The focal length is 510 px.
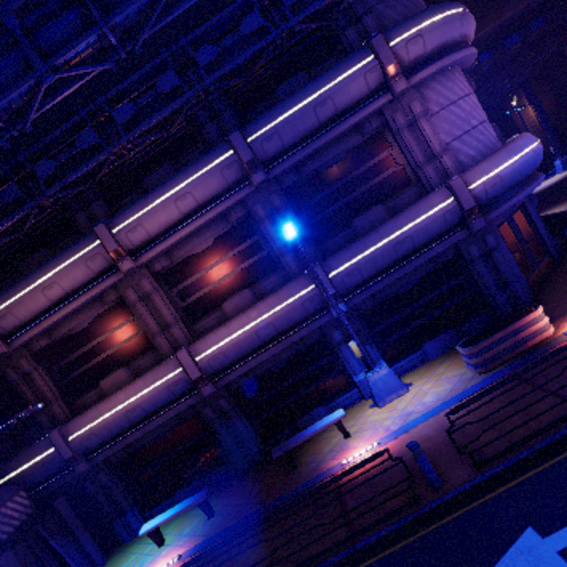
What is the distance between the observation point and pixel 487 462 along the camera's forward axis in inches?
373

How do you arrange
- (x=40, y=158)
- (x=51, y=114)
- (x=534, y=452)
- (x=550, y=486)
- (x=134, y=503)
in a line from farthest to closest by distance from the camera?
(x=134, y=503)
(x=51, y=114)
(x=40, y=158)
(x=534, y=452)
(x=550, y=486)

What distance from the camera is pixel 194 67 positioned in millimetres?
13454

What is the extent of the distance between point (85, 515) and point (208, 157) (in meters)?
13.1

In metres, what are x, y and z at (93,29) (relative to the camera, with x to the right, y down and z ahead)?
(-3.14, -4.07, 8.86)

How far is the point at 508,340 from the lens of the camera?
13413 millimetres

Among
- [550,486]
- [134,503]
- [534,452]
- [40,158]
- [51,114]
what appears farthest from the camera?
[134,503]

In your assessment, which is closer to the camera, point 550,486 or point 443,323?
point 550,486

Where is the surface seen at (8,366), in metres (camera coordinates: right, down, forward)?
(-9.34, 2.86, 16.63)

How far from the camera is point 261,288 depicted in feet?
55.8

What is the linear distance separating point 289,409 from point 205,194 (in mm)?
7639

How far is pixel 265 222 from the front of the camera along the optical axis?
55.0 ft

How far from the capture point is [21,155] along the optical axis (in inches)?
527

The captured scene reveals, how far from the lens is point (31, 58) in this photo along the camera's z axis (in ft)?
29.1

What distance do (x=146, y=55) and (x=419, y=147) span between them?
28.6ft

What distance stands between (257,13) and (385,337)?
1007 centimetres

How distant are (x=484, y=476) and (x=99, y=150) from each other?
1187cm

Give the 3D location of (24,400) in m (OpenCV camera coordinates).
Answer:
(-8.97, 4.07, 16.83)

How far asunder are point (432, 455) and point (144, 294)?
10336mm

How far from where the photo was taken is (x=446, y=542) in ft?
27.1

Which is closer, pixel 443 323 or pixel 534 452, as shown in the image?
pixel 534 452

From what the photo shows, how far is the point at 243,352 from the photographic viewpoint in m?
16.1
